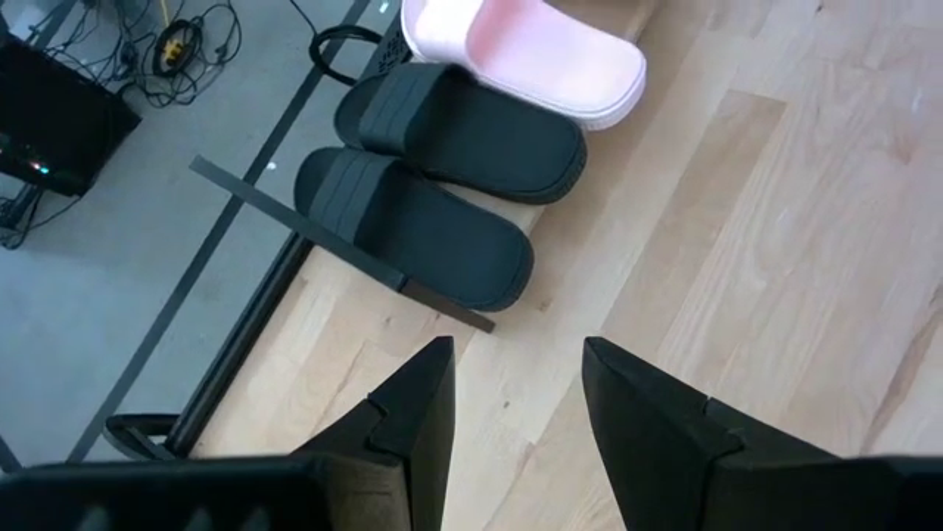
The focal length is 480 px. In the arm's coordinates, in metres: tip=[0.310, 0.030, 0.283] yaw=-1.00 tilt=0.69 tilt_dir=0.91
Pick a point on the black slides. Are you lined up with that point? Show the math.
Black slides: pixel (441, 176)
Spot straight below the gripper: (585, 397)
Error right in the picture ≈ -0.104 m
Error up in the picture ≈ 0.180 m
Picture right, in the arm's axes = (cos(yaw), sin(yaw)) = (cos(-1.00), sin(-1.00)) = (0.540, -0.841)
Picture up, in the arm's axes = (-sin(yaw), cos(yaw)) = (0.841, 0.540)
Move = error right × picture right + error up × picture up = -0.104 × (0.540, -0.841) + 0.180 × (0.841, 0.540) = (0.095, 0.185) m
Target = tip + move = (0.310, 0.030) + (0.095, 0.185) = (0.405, 0.215) m
Length of the move = √(0.095² + 0.185²) = 0.208 m
Lined up (within 0.02 m)? 0.208 ≥ 0.02, so no
